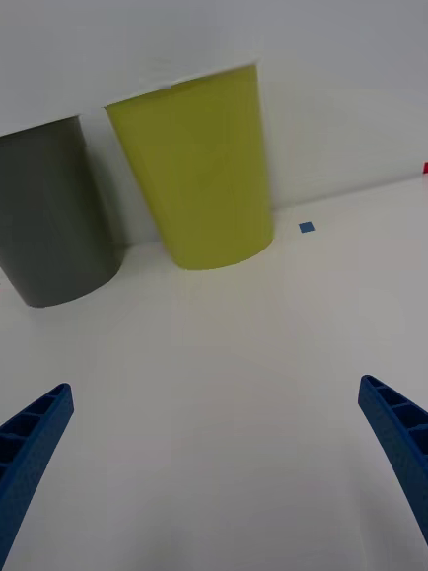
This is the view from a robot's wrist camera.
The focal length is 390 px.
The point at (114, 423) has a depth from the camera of 31.3 cm.
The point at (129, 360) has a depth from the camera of 38.5 cm.
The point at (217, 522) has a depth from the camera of 22.2 cm.
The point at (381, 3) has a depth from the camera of 51.2 cm.
